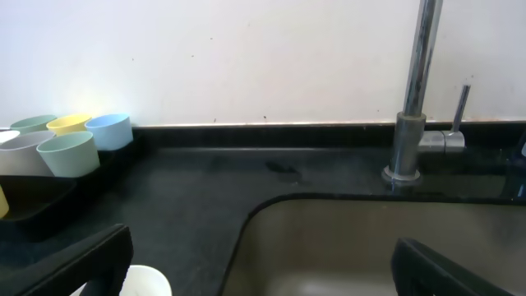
**How much approach distance remains between the fingertips and the thin lever in m? Digits only.**
0.282

**Tell me the gap between the fingertips and the green cup near (68,152). [m] Digits only.**
0.411

**How far left or right of the fingertips is the thin lever in m?**
0.262 right

